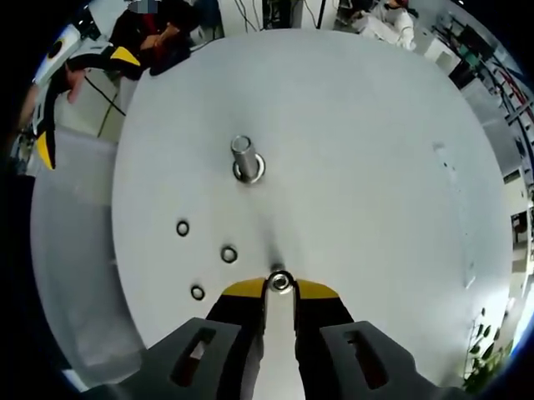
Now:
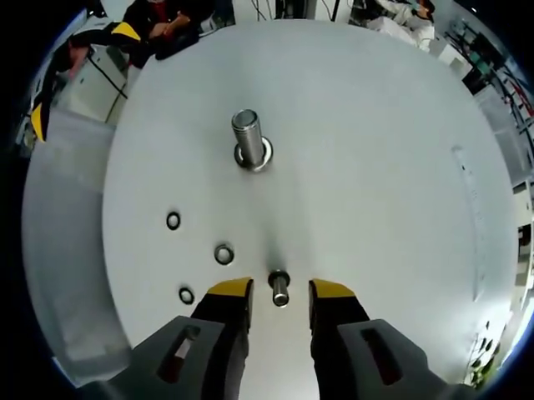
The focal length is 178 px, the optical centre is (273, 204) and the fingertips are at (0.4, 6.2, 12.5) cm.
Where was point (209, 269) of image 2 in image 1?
[216, 267]
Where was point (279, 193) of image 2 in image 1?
[273, 201]
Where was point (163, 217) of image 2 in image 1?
[172, 226]
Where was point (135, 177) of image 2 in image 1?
[143, 191]
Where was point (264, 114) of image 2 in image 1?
[256, 129]
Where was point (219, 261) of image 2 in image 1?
[225, 260]
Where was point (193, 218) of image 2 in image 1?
[199, 225]
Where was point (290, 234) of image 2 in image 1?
[285, 236]
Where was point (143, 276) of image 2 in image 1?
[156, 279]
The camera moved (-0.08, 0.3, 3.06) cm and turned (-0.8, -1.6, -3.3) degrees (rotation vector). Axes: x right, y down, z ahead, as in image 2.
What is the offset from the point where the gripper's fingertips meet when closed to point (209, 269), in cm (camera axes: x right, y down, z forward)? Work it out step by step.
Same point in image 1: (216, 267)
Lens distortion: small
Without the rotation = (216, 267) rotated by (0.8, 1.6, 3.3) degrees = (218, 260)
Parallax in x = 218 - 209 = 9 px, too small to triangulate
Depth ≈ 14.9 cm
Right of the camera ≈ -6.0 cm
Down from the camera ≈ 6.0 cm
Offset = (right, down, depth) - fingertips = (-6.0, 6.0, 14.9) - (0.4, 6.2, 12.5) = (-6.4, -0.2, 2.4) cm
Would closing now pinch that exact spot? no
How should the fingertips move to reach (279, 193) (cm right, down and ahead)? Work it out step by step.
Same point in image 1: (273, 201)
Lens distortion: small
Without the rotation = (273, 201) rotated by (0.8, 1.6, 3.3) degrees = (278, 199)
Parallax in y = 199 - 193 = 6 px, too small to triangulate
Depth ≈ 16.2 cm
Right of the camera = (x - centre x) · depth / focal length = (279 - 273) · 16.2 / 178 = 0.5 cm
Down from the camera = (y - centre y) · depth / focal length = (193 - 204) · 16.2 / 178 = -1.0 cm
Offset = (right, down, depth) - fingertips = (0.5, -1.0, 16.2) - (0.4, 6.2, 12.5) = (0.1, -7.2, 3.7) cm
Would closing now pinch that exact spot? no
